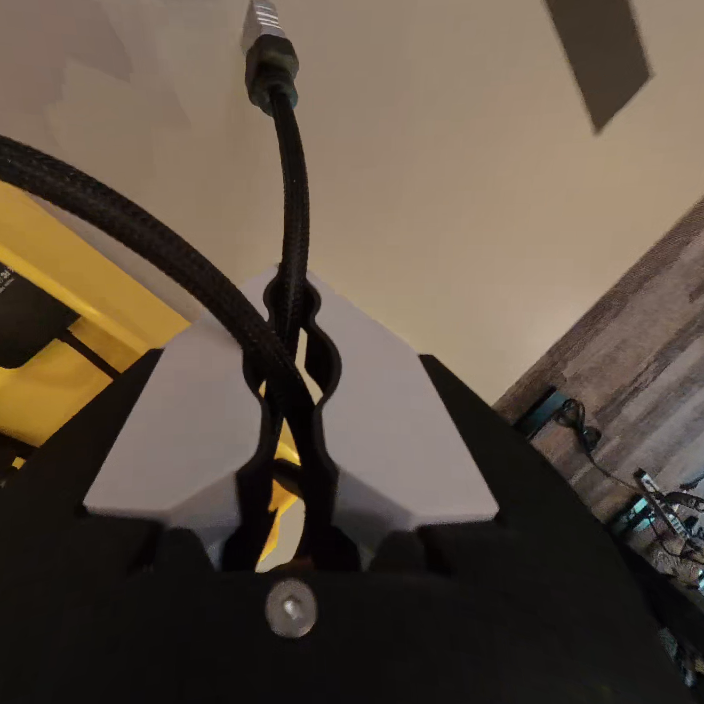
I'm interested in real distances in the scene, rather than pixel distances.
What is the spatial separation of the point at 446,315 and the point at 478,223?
6.3 centimetres

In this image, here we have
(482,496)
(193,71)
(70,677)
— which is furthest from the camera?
(193,71)

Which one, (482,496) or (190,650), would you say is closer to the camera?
(190,650)

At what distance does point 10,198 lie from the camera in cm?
11.7

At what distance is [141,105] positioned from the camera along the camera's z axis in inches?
6.70

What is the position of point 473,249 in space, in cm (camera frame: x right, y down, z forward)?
(7.7, -6.9, 28.9)

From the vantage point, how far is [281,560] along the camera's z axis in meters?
0.34

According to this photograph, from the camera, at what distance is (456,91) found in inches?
9.15

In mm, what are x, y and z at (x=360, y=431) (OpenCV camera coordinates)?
(1, 13, 79)

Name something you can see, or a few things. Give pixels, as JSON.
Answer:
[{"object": "yellow bin", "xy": [120, 283]}, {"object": "black braided HDMI cable", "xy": [293, 189]}]

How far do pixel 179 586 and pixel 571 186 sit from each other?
327 millimetres

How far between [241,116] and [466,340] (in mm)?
215

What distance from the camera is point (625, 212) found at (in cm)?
33.2

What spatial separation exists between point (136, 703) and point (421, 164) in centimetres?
25.4

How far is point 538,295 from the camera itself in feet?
1.10

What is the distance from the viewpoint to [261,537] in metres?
0.16

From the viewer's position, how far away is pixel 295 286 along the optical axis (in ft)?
0.37

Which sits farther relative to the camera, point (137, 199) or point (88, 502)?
point (137, 199)
